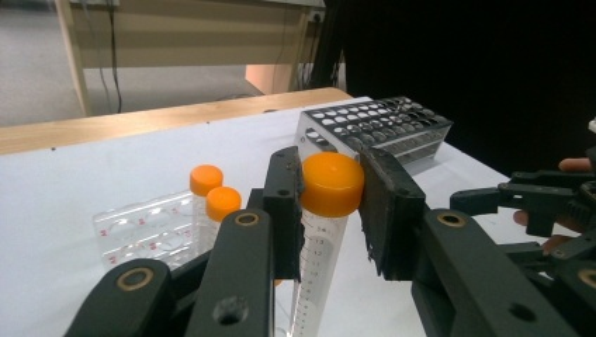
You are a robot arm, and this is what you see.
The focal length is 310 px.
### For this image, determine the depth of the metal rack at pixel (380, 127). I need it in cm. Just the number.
41.7

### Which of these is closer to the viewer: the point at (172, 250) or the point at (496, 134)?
point at (172, 250)

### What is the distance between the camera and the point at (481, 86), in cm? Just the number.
104.9

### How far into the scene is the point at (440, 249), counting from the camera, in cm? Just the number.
6.3

